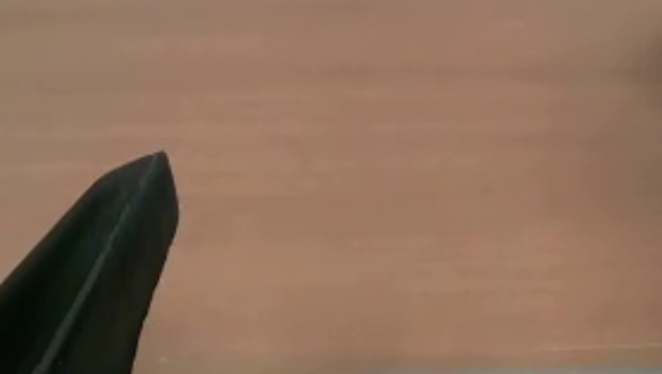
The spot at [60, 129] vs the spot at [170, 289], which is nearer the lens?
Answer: The spot at [170, 289].
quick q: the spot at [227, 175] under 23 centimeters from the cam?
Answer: No.
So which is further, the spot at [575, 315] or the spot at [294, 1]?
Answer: The spot at [294, 1].
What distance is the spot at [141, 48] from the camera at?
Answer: Approximately 59 centimeters.
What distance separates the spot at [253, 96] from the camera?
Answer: Approximately 53 centimeters.
